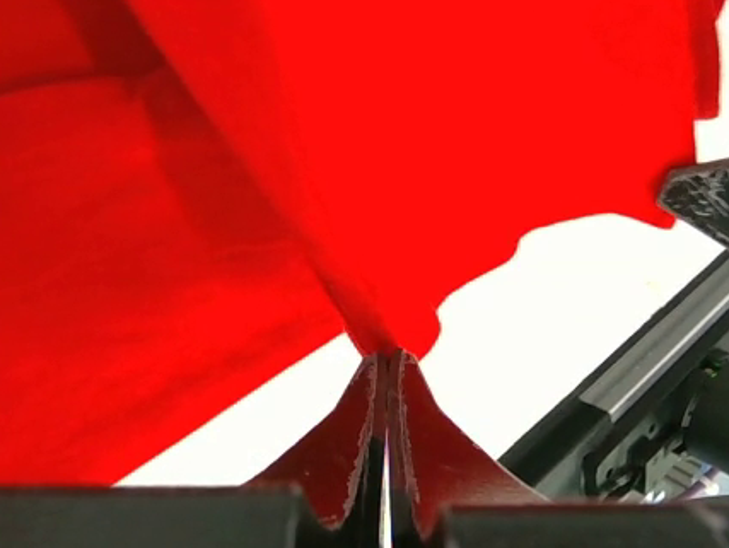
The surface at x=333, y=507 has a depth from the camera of 69 mm.
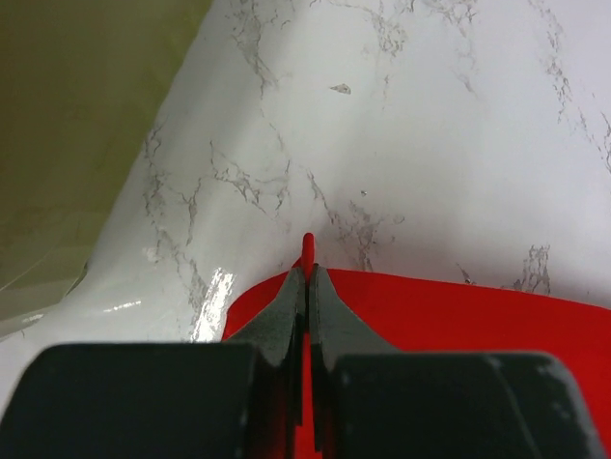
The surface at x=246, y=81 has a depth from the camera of 219 mm.
